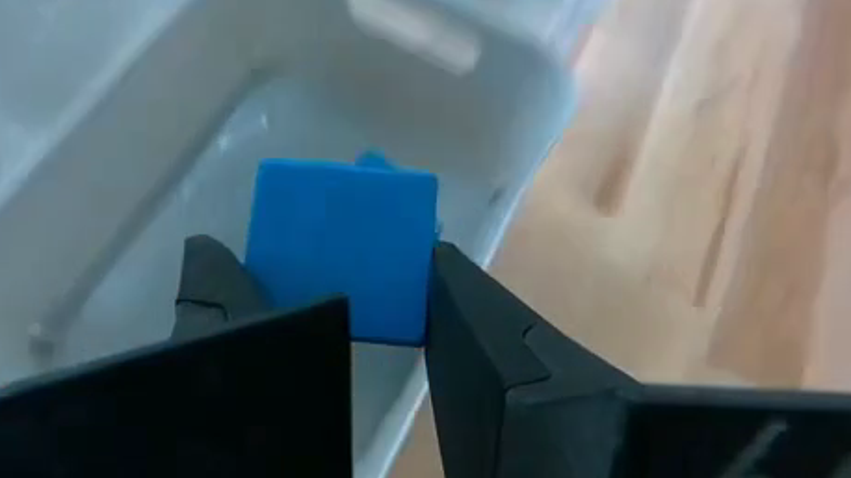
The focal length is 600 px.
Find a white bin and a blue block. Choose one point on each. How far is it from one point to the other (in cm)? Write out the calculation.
White bin: at (95, 233), depth ≈ 22.7 cm
Blue block: at (340, 244), depth ≈ 9.2 cm
Difference across the image ≈ 9.8 cm
Depth difference = 22.7 - 9.2 = 13.5 cm
Straight-line distance = sqrt(difference across the image^2 + depth difference^2) = sqrt(9.8^2 + 13.5^2) = 16.7 cm
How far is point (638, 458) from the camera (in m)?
0.035
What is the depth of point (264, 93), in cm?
28.3
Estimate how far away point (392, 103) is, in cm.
27.4
